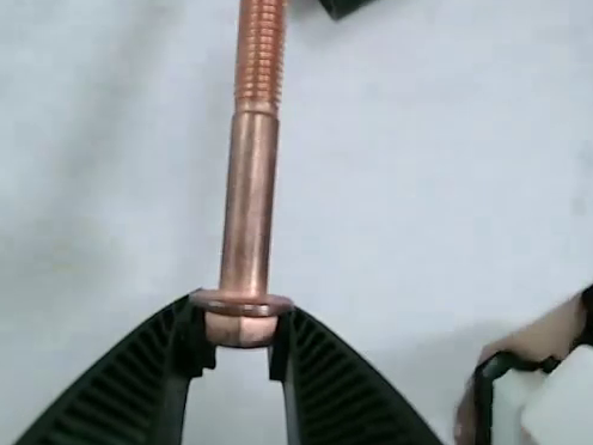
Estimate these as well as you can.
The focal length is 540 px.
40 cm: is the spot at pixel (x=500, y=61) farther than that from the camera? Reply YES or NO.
NO.
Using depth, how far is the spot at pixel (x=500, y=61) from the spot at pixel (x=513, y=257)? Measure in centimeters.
7.6 cm or so.
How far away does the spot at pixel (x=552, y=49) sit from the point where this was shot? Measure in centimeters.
Around 16.9 cm.
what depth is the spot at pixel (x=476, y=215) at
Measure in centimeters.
Somewhere near 19.3 cm.
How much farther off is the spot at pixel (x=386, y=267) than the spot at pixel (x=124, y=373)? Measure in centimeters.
Depth difference is 9.7 cm.
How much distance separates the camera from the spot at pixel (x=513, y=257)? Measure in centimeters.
Estimated at 20.7 cm.
